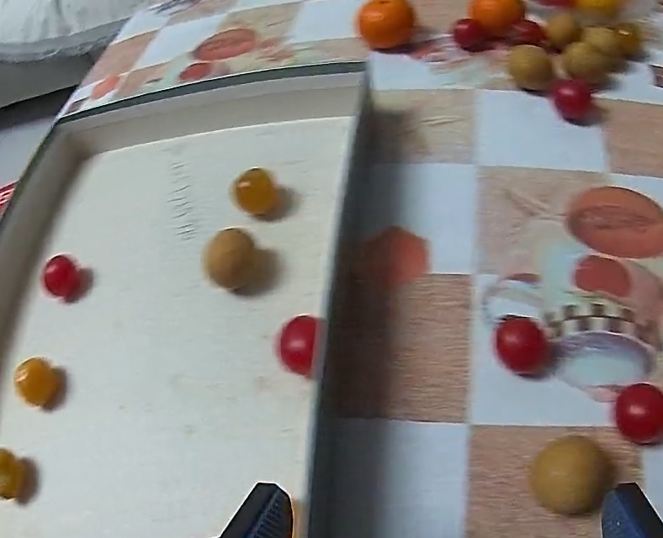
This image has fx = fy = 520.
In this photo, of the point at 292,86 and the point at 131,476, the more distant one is the point at 292,86.
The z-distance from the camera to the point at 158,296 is 23.7 cm.
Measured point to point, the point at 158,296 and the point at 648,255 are 22.4 cm apart.
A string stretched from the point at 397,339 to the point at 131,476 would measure 12.4 cm.
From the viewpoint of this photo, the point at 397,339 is 20.3 cm away.
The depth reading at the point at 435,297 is 20.9 cm.
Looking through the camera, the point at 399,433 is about 18.2 cm away.
